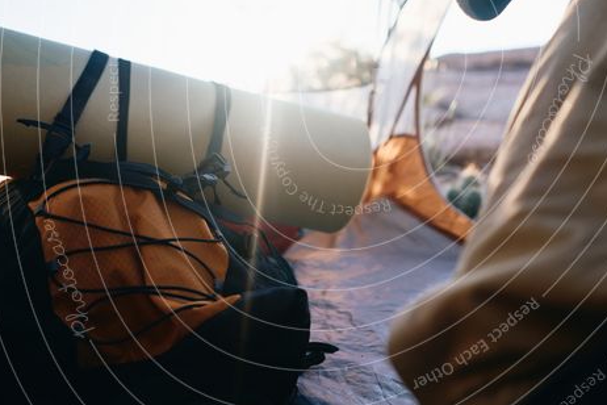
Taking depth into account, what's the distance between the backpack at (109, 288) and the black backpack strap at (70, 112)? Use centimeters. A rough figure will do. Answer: ~26 centimeters
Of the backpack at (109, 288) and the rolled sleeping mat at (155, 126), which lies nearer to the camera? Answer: the backpack
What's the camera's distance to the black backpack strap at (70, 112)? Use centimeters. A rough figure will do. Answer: Around 80 centimeters.
